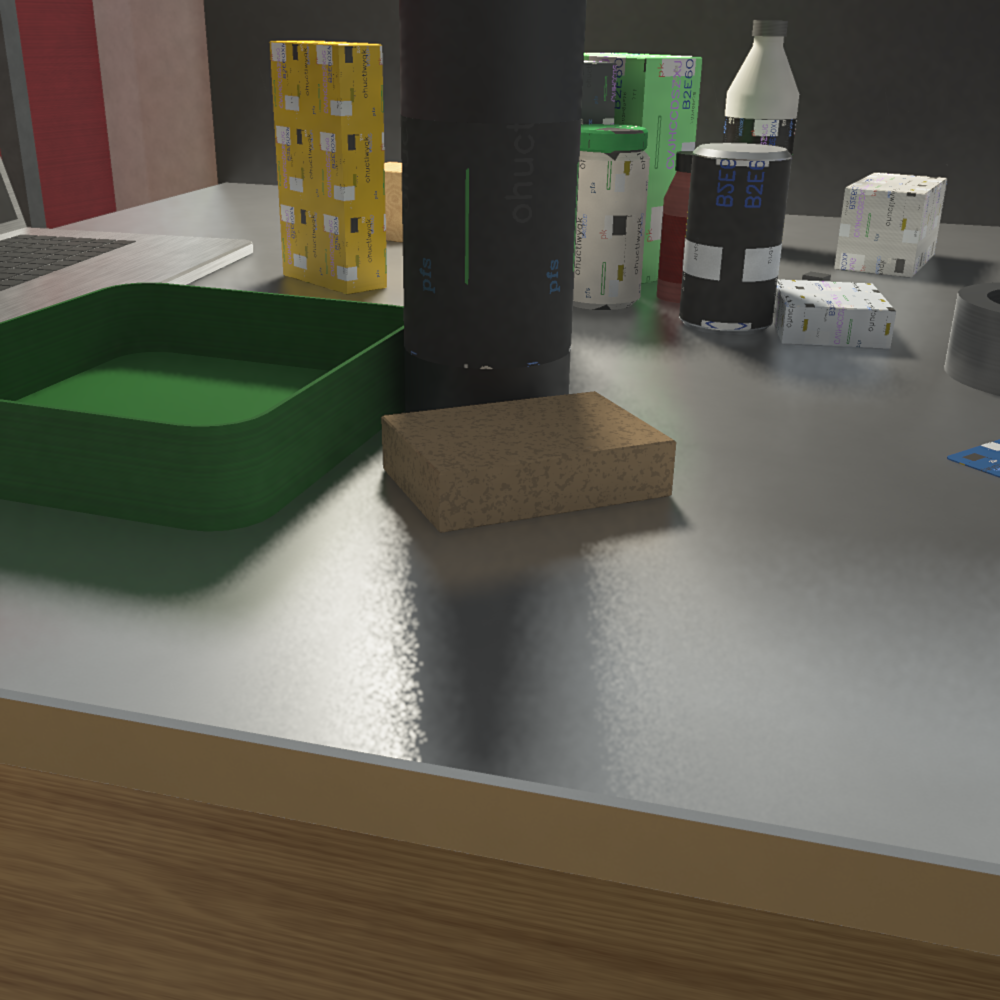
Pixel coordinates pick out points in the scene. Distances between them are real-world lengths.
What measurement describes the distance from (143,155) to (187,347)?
4.108 metres

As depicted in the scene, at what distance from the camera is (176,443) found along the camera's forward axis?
45.1cm

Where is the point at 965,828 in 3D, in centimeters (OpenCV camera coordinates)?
(12.6, 8.9, 30.1)

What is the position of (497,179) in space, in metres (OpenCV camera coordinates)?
(-0.001, -0.148, 0.514)

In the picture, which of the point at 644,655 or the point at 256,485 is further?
the point at 256,485

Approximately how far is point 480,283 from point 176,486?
6.87 inches

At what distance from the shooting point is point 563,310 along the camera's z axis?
56.0 centimetres

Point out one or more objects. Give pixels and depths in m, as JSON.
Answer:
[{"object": "box", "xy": [833, 314], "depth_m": 0.743}]

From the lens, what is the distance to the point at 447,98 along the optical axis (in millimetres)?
505

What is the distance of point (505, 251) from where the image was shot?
52.8 centimetres

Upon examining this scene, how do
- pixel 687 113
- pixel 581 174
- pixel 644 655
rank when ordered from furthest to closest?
pixel 687 113
pixel 581 174
pixel 644 655

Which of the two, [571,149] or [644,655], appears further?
[571,149]

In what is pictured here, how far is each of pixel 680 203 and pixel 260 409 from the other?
392 millimetres

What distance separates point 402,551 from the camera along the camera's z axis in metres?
0.451

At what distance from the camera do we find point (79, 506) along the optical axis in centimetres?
47.9

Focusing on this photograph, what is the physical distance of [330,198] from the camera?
0.849 m

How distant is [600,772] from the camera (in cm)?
32.1

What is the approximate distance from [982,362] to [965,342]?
0.018m
